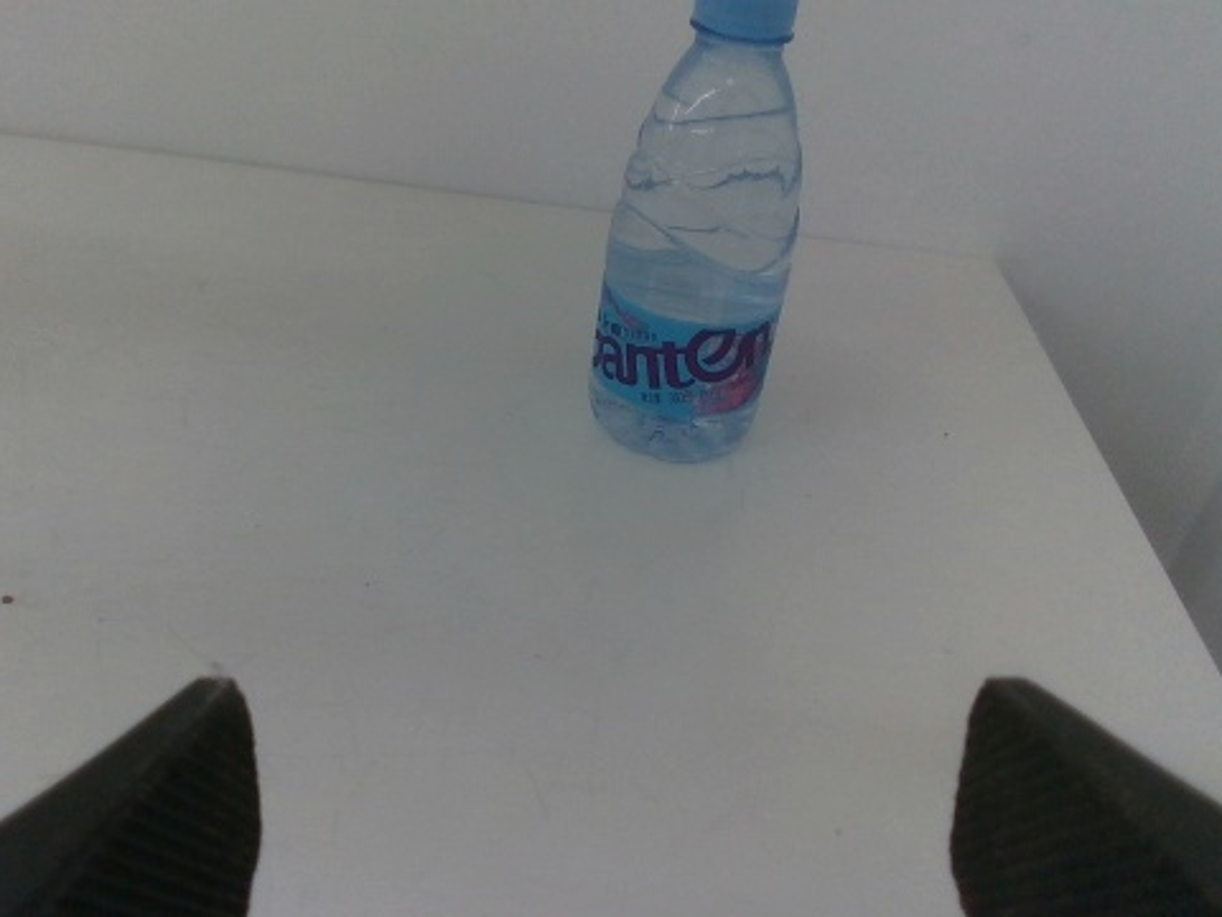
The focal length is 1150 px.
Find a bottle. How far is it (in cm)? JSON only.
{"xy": [703, 225], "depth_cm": 38.5}
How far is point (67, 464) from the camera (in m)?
0.387
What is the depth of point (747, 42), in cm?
36.7
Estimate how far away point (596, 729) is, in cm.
31.6
